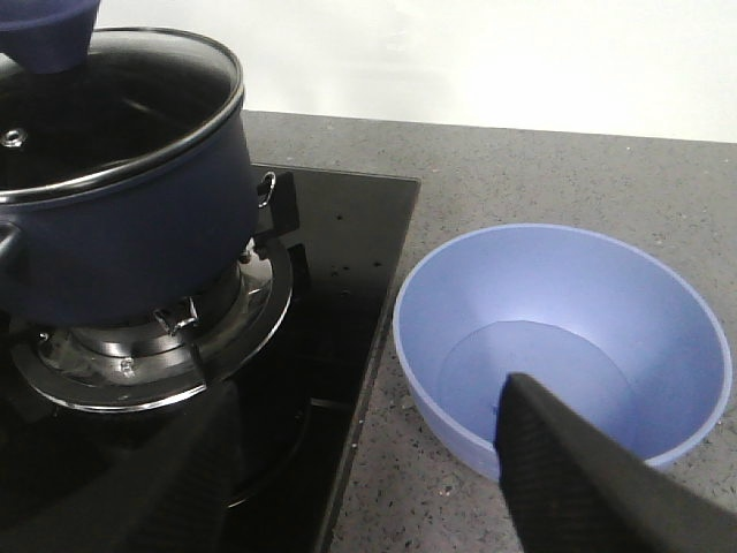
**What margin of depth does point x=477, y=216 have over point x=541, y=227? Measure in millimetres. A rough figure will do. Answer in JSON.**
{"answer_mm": 126}

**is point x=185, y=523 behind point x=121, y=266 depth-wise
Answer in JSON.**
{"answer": false}

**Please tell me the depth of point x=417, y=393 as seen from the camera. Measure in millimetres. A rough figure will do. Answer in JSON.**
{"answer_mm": 242}

